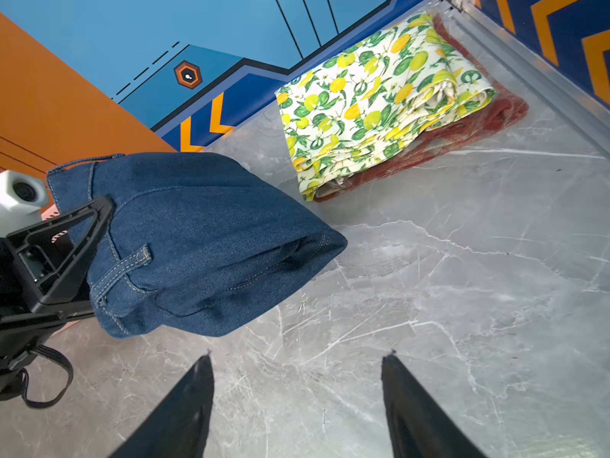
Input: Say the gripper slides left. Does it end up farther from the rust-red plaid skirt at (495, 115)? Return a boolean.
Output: True
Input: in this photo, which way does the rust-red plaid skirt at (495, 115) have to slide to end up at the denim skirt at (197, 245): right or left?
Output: Left.
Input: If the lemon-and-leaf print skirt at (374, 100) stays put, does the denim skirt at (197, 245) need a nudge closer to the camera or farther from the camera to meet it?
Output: Farther.
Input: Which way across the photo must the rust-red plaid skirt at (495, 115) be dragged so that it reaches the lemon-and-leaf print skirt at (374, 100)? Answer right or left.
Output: Left.
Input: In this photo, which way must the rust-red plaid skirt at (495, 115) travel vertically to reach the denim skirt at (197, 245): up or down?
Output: Down.
